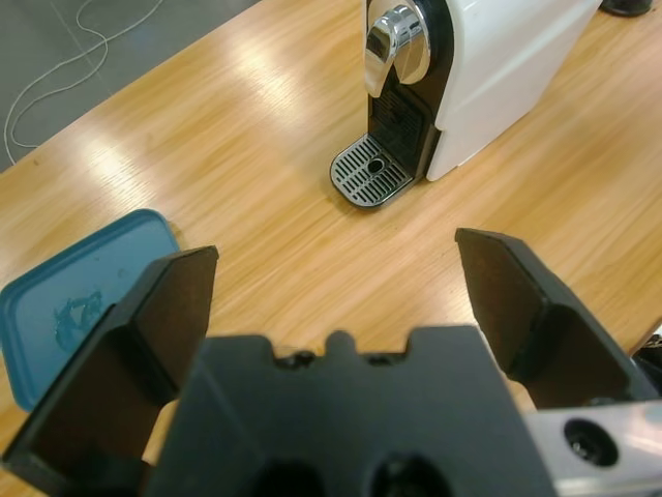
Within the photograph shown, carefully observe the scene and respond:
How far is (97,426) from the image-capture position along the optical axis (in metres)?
0.06

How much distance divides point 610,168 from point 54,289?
69.8 centimetres

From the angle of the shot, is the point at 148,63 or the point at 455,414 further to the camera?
the point at 148,63

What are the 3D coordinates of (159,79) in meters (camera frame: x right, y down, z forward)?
(-0.266, -0.283, 0.455)

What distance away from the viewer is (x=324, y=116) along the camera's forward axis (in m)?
0.42

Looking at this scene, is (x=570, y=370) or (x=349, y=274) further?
(x=349, y=274)

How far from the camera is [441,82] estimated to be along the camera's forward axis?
0.23 m

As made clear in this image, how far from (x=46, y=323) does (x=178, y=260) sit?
414 mm

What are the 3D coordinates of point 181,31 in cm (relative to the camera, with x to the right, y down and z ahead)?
(-79.6, -120.5, 154.1)

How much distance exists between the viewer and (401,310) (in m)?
0.34

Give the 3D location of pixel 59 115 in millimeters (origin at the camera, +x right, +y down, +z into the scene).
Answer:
(-1353, -744, 1453)

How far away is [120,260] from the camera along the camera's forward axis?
37.9cm

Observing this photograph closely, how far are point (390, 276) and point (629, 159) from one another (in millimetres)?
329

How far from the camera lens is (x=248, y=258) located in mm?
371

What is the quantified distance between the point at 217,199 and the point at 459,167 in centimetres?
30.9

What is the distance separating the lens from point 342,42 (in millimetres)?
448

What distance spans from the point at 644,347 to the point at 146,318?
1.370 ft

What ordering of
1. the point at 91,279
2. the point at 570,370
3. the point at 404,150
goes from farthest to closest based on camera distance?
1. the point at 91,279
2. the point at 404,150
3. the point at 570,370

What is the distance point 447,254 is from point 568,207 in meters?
0.15

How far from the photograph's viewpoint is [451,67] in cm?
21.7

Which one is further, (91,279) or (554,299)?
(91,279)

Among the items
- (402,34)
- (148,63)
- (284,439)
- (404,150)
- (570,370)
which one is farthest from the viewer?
(148,63)

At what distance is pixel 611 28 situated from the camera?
42.3cm
